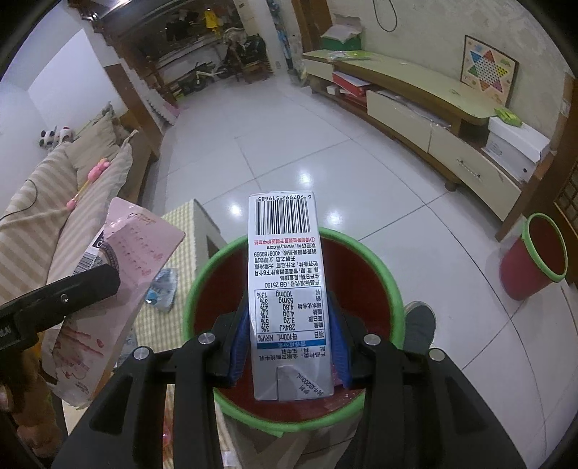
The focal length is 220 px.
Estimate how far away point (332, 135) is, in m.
1.199
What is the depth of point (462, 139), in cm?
60.6
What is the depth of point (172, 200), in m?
1.237
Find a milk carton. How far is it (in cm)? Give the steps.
Position in the image: (287, 289)
Endpoints: (249, 298), (327, 294)
Apparent size = √((327 − 249)² + (298 − 294)²) = 78 px
Physical size ≈ 3.8 cm
Depth = focal length × physical size / apparent size = 220 × 3.8 / 78 = 10.7 cm
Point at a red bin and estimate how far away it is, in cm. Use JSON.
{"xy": [202, 285], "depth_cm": 26.1}
